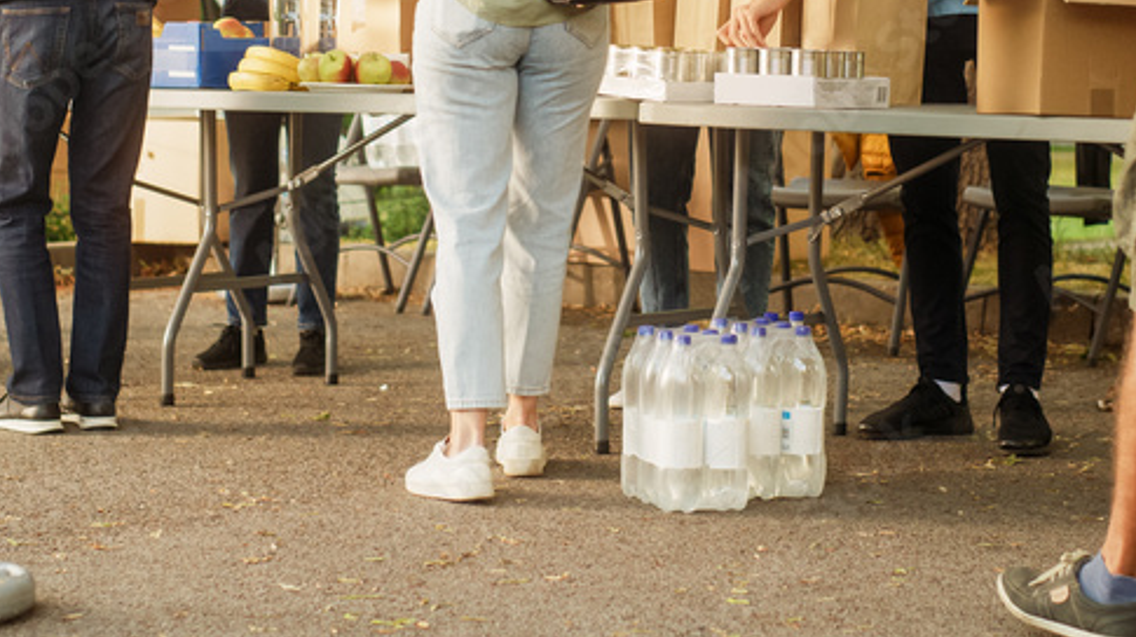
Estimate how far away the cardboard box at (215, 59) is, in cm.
559.4
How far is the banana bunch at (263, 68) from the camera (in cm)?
536.7
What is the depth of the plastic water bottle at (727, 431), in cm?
430.1
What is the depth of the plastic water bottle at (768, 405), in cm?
437.1
